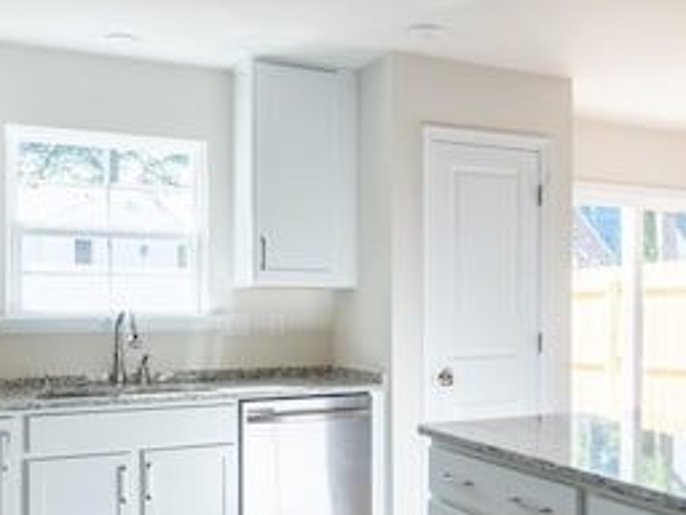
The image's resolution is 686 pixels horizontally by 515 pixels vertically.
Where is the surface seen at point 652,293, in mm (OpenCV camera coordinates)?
(2178, 255, 5810)

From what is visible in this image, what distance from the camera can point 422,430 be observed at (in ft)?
8.55

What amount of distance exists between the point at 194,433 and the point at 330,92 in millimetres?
1829

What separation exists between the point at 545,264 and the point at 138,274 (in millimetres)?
2082

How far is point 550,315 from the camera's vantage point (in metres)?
4.38

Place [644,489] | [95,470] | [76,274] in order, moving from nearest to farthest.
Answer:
[644,489]
[95,470]
[76,274]

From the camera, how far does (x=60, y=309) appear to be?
429 centimetres

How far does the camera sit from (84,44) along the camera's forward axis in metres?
4.21

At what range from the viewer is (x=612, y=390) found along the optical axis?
18.5ft

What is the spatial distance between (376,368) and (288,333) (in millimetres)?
663

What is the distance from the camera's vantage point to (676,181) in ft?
19.0

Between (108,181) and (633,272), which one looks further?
(633,272)

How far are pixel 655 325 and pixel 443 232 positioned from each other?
2425 mm

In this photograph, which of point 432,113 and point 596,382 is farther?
point 596,382

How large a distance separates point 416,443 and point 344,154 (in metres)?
1.51

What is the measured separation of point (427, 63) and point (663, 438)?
8.04 feet

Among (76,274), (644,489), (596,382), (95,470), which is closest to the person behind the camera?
(644,489)

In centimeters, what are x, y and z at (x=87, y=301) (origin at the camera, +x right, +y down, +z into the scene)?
(-124, 23, 434)

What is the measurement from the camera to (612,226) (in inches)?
227

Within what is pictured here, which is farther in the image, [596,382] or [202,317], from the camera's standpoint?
[596,382]

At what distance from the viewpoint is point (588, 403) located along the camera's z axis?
5.55m

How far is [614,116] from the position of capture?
214 inches

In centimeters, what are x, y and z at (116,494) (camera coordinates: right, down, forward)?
(-94, 100, 364)
